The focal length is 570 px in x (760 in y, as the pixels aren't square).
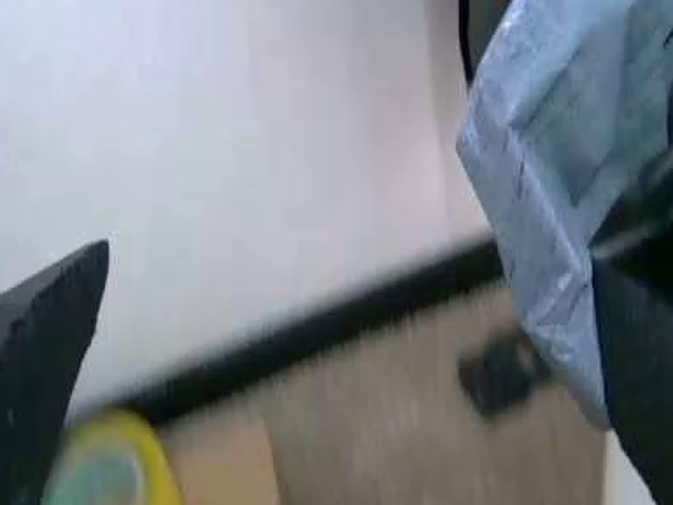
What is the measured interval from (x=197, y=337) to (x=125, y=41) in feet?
0.745

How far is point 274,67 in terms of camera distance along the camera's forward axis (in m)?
0.433

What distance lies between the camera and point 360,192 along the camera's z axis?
0.514 meters

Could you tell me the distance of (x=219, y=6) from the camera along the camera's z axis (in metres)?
0.401

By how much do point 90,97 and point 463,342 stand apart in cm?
35.7

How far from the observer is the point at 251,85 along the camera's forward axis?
436mm

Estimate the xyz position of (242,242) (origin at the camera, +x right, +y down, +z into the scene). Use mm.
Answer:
(-85, -6, 506)

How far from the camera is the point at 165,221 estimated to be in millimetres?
474

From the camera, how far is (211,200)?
476mm

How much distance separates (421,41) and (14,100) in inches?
12.20

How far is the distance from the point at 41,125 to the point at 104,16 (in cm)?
8.2

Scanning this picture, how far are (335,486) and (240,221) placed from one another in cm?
18.7

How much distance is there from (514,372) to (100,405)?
38.8 cm

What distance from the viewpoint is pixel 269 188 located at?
1.596 ft

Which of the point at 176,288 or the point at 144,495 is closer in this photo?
the point at 144,495

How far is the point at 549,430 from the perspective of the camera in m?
0.468

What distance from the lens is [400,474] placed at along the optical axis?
0.466m

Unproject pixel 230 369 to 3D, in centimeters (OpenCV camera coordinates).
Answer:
(-10.5, 8.7, 55.3)

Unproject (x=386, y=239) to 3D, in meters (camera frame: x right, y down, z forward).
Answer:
(0.047, -0.009, 0.549)

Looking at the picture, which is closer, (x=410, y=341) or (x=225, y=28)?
(x=225, y=28)
